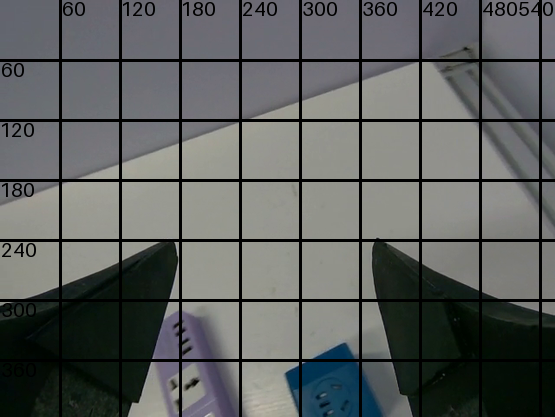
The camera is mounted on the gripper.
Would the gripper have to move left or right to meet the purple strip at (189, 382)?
Should be left.

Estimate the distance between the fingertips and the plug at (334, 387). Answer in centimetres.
The plug at (334, 387) is 17.4 centimetres away.

